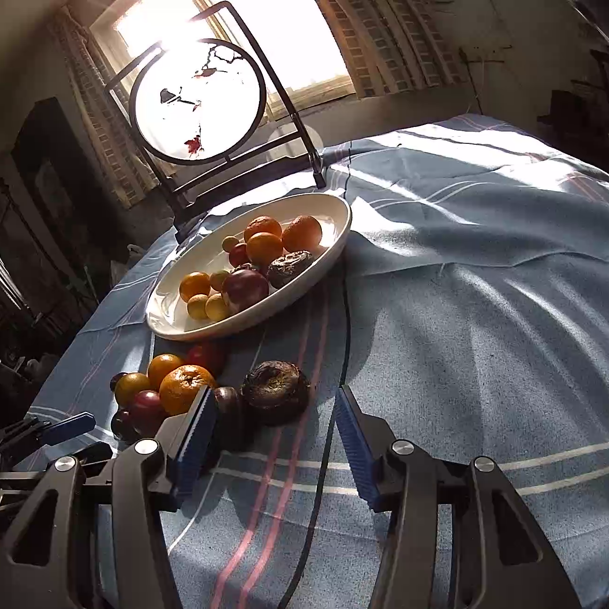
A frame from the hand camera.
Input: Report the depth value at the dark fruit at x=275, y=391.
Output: ~16.4cm
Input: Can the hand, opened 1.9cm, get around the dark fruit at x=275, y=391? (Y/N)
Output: N
